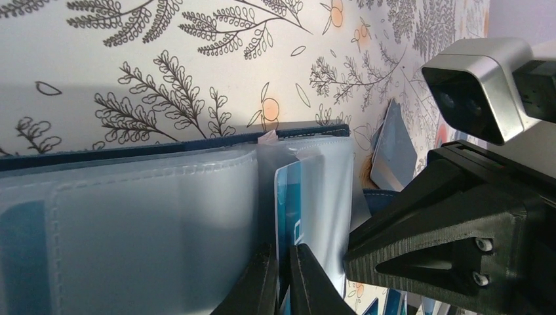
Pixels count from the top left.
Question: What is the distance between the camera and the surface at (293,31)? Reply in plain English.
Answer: Looks like 11.6 cm.

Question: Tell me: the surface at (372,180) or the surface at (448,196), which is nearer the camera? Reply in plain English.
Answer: Closer: the surface at (448,196)

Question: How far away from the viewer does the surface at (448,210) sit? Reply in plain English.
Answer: Close to 13.1 cm.

